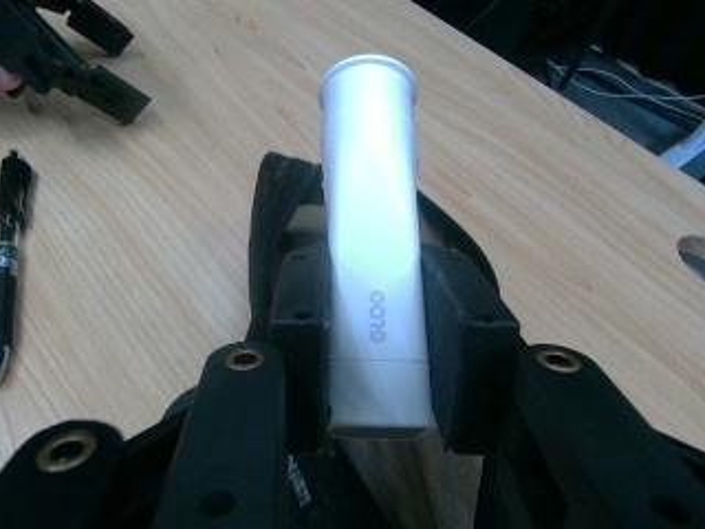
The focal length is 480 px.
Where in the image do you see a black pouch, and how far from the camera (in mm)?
(272, 221), 188 mm

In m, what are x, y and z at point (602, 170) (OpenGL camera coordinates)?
(0.196, 0.074, -0.387)

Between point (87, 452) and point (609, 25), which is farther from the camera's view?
point (609, 25)

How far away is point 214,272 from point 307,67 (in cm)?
22.6

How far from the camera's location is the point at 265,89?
0.368 m

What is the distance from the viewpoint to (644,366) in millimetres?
273

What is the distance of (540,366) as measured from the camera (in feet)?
0.234

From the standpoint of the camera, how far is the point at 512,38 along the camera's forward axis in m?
1.474

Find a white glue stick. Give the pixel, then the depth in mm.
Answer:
(371, 221), 110 mm

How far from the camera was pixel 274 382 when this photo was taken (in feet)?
0.220

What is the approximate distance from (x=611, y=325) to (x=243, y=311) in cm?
21.2

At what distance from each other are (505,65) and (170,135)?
1.076ft

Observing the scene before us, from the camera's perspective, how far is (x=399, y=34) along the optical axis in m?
0.467

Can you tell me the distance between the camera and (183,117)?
32.8 cm

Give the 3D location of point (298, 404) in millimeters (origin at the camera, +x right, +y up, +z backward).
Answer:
(-9, -23, -78)

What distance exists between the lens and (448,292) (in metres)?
0.086

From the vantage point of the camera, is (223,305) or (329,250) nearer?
(329,250)

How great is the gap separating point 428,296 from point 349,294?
0.63 inches
